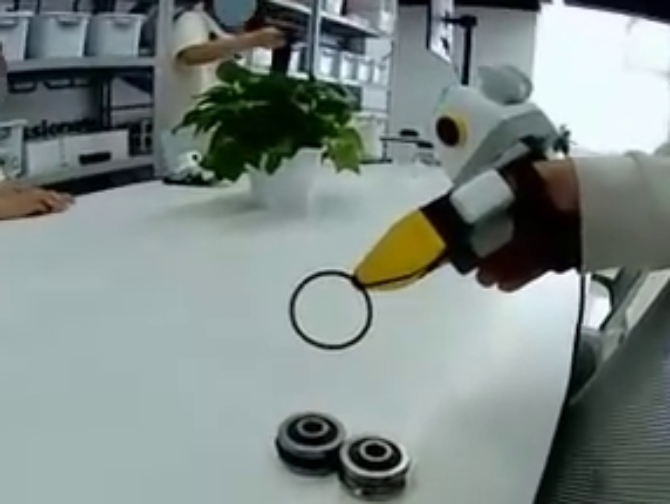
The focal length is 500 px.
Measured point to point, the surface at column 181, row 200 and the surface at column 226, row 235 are 0.357 m apart.
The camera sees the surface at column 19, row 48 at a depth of 1.811 m.
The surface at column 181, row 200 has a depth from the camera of 1.088 m.
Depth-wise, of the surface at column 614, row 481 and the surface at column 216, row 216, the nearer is the surface at column 614, row 481.
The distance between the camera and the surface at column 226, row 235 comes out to 0.790 m.
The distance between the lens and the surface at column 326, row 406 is 0.345 m.
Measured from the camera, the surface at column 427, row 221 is 0.253 m away.
